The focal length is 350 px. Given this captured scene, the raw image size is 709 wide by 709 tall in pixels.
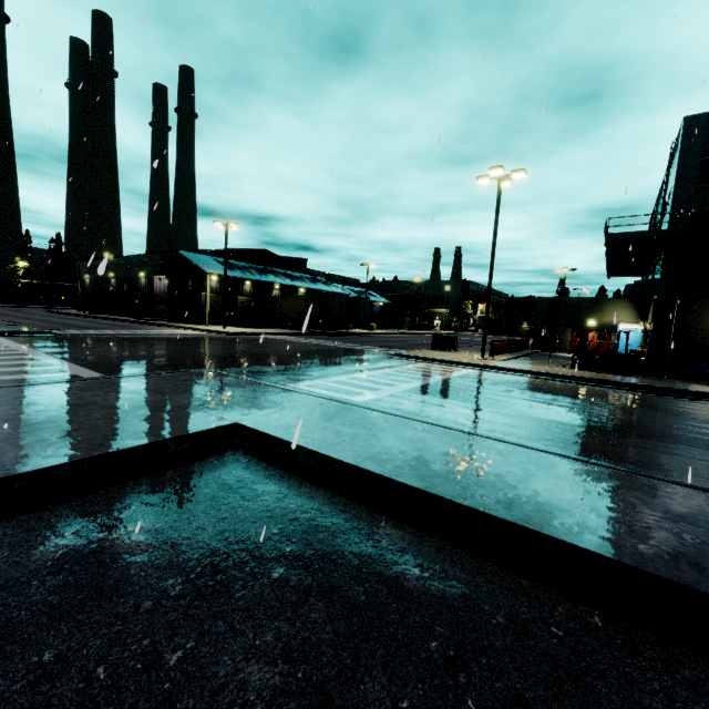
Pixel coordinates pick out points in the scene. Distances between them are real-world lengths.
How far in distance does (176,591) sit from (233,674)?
96 cm

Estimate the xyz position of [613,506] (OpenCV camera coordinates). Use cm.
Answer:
(291, 171, 398)

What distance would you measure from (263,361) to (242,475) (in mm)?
10708

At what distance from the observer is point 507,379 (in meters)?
14.9

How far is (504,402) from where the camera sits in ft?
33.9

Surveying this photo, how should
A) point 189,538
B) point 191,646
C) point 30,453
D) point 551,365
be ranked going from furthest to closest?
point 551,365
point 30,453
point 189,538
point 191,646

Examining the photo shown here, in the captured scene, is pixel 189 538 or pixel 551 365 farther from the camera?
pixel 551 365

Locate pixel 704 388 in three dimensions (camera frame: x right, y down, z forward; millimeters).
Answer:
(13949, 1349, 14148)

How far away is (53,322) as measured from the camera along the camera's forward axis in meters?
30.8

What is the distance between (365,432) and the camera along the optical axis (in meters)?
6.00

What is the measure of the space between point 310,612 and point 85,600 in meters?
1.80

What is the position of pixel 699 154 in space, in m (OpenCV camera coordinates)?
(20.12, -11.66, 20.67)

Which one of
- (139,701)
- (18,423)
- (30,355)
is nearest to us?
(139,701)

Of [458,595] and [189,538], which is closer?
[458,595]

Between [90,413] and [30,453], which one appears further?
[90,413]

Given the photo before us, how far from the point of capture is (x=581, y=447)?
6.80 metres

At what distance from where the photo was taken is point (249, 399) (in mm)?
7734

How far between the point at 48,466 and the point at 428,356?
17.8 metres

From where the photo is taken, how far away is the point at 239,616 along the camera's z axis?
2.79 meters

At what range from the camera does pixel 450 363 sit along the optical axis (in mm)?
18500

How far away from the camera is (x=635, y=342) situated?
27734mm

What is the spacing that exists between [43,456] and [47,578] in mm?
1837

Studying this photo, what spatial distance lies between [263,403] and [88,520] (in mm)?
3773
